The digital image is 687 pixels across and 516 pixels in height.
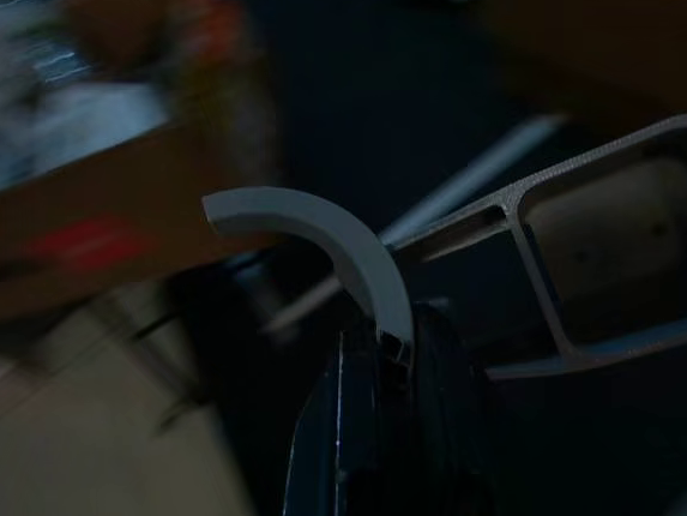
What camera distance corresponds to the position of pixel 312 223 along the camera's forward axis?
0.110 metres

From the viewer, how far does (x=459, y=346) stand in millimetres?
85

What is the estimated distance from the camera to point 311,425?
0.073 metres

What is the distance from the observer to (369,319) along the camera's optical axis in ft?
0.338

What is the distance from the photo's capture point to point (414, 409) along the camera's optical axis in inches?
2.97

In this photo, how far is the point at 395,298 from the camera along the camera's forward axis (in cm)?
9.5

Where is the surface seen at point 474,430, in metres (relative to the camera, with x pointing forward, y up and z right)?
(0.073, -0.026, 0.020)

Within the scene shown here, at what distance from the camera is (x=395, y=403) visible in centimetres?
7.6

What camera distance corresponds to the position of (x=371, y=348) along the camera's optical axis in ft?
0.284

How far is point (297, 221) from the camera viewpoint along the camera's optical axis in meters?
0.113
